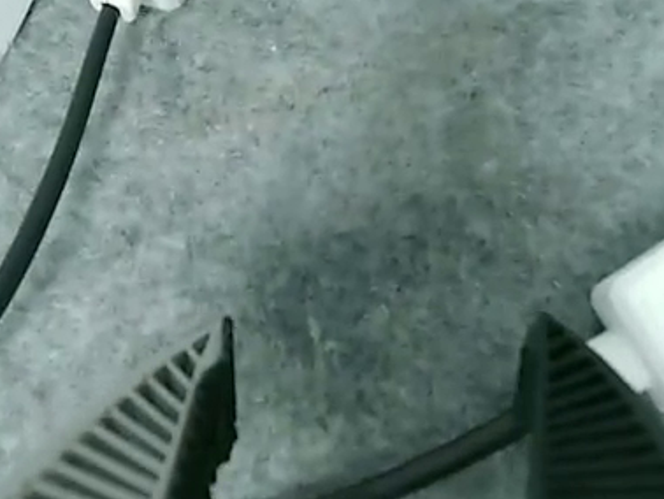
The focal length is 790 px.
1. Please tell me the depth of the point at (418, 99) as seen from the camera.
about 0.166 metres
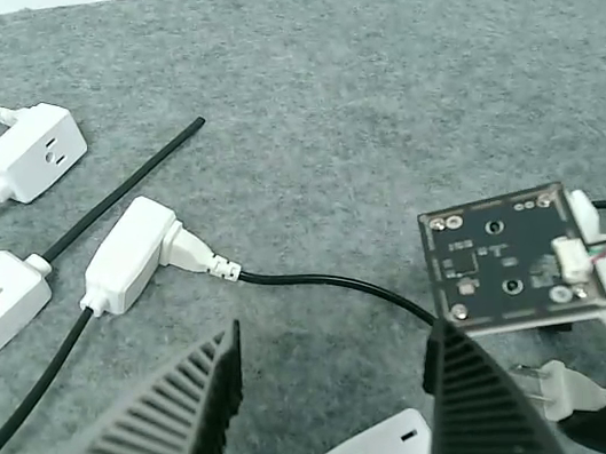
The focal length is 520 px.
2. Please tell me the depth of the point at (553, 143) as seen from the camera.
about 0.333 metres
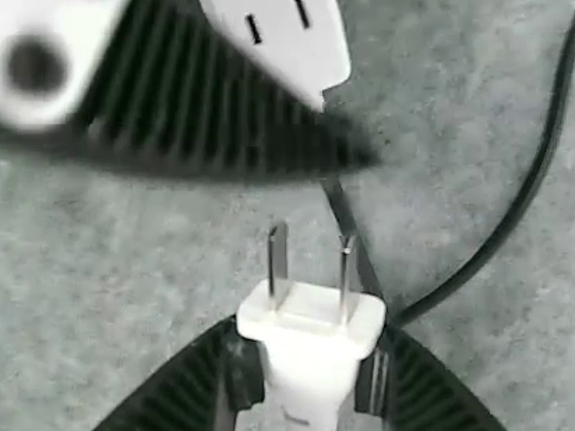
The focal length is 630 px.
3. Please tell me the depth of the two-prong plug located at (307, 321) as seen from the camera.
about 0.112 metres
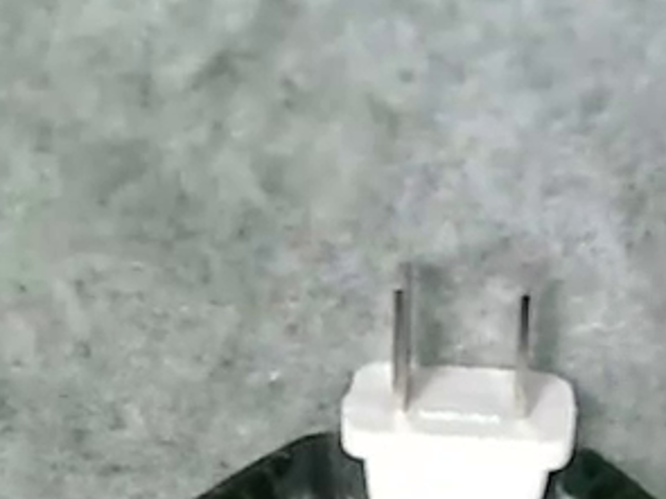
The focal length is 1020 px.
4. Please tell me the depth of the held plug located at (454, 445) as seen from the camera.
about 0.105 metres
